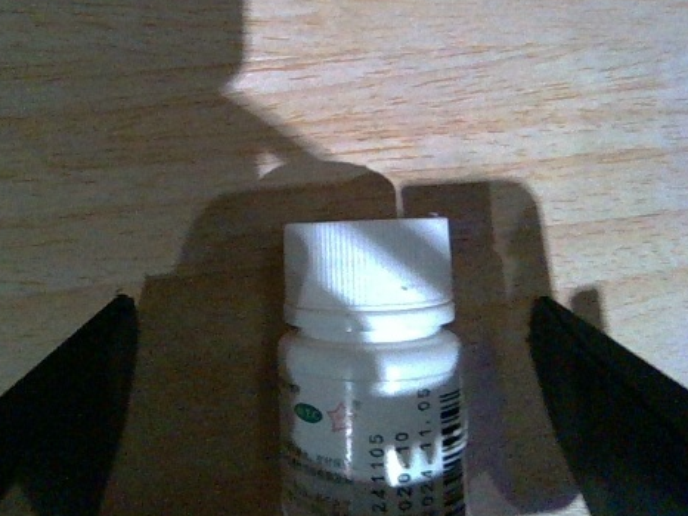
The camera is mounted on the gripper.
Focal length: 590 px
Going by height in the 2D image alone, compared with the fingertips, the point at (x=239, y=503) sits lower.
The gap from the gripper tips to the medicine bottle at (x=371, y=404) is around 0.8 inches.
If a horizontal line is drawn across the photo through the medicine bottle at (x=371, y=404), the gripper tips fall above it.
